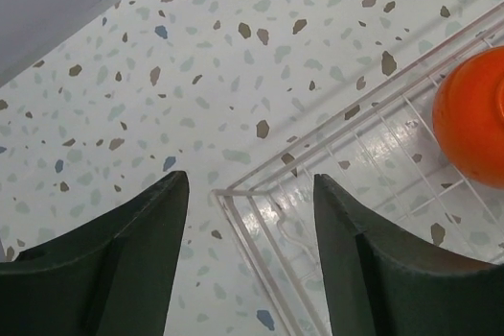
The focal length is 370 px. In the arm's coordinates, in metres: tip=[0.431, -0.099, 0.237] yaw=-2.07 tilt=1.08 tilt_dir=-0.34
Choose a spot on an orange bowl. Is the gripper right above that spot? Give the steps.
Orange bowl: at (501, 108)
Going straight down, the gripper lands at: (324, 192)
Offset right in the image ≈ 0.127 m
Offset up in the image ≈ 0.049 m
Image right, in the arm's axes = (cos(yaw), sin(yaw)) = (cos(-2.07), sin(-2.07)) = (-0.479, -0.878)
Image up, in the arm's axes = (-sin(yaw), cos(yaw)) = (0.878, -0.479)
Move = offset right · image right + offset up · image up = 0.127 · (-0.479, -0.878) + 0.049 · (0.878, -0.479) = (-0.018, -0.135) m
New position = tip + move = (0.431, -0.099) + (-0.018, -0.135) = (0.413, -0.234) m
Distance to move = √((-0.018)² + (-0.135)²) = 0.136 m
Lined up (within 0.02 m)? 0.136 ≥ 0.02, so no
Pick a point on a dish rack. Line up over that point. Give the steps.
Dish rack: at (376, 147)
Going straight down, the gripper lands at: (324, 192)
Offset right in the image ≈ 0.050 m
Offset up in the image ≈ 0.042 m
Image right, in the arm's axes = (cos(yaw), sin(yaw)) = (cos(-2.07), sin(-2.07)) = (-0.479, -0.878)
Image up, in the arm's axes = (-sin(yaw), cos(yaw)) = (0.878, -0.479)
Move = offset right · image right + offset up · image up = 0.050 · (-0.479, -0.878) + 0.042 · (0.878, -0.479) = (0.013, -0.064) m
New position = tip + move = (0.431, -0.099) + (0.013, -0.064) = (0.444, -0.163) m
Distance to move = √(0.013² + (-0.064)²) = 0.065 m
Lined up already (within 0.02 m)? 0.065 ≥ 0.02, so no
